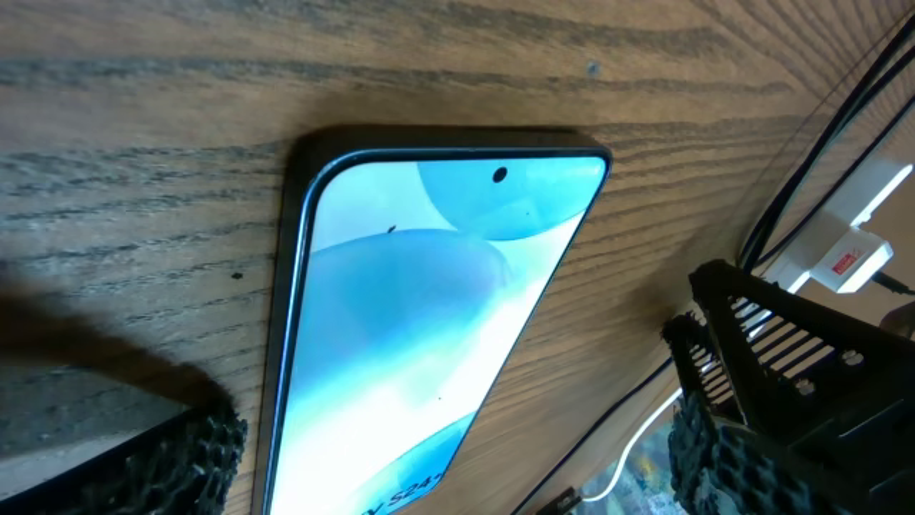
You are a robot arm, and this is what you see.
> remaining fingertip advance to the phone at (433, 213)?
8 mm
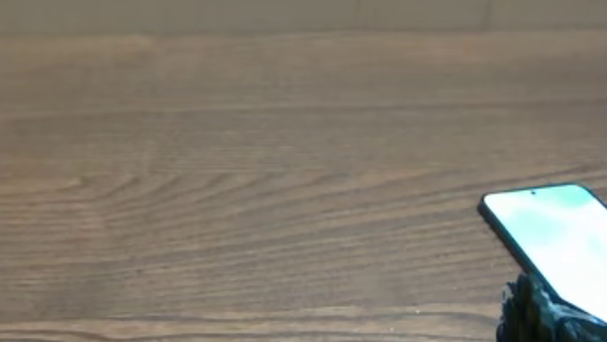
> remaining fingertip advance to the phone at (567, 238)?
197 mm
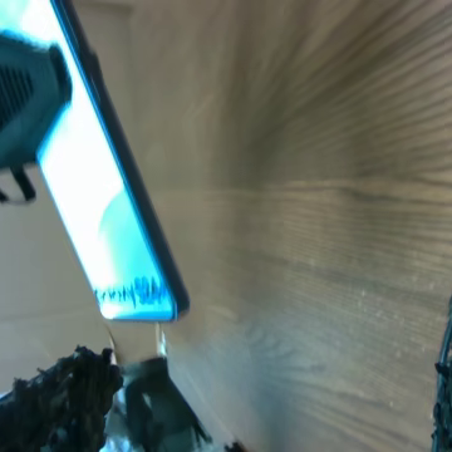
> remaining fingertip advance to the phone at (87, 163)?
87 mm
